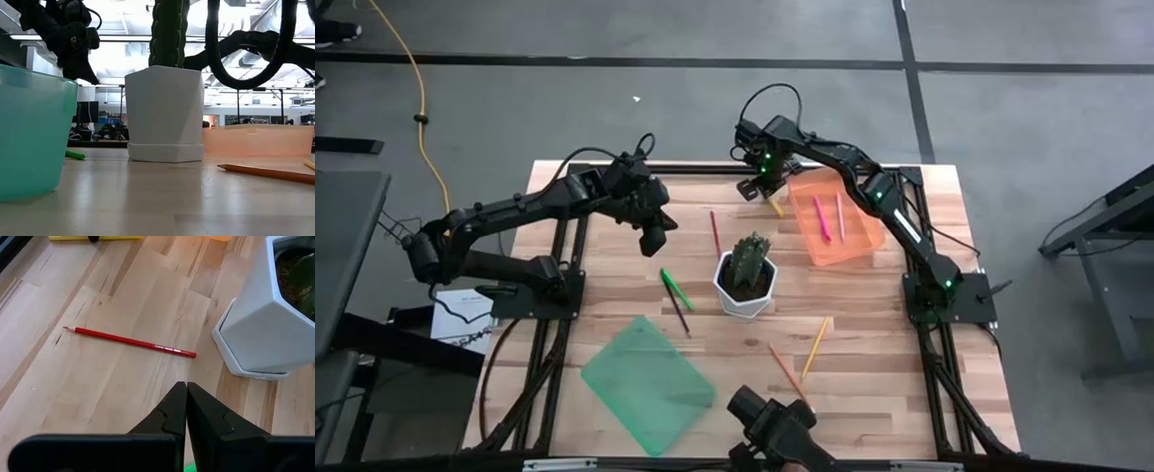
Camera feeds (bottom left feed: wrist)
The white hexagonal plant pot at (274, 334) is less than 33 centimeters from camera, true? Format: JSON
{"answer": true}
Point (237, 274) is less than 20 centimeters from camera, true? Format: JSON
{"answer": false}
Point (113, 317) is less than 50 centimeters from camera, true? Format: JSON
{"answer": true}
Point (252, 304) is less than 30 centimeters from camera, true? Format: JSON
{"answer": true}
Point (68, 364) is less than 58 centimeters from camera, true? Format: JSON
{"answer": true}
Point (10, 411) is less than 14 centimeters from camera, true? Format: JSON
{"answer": false}
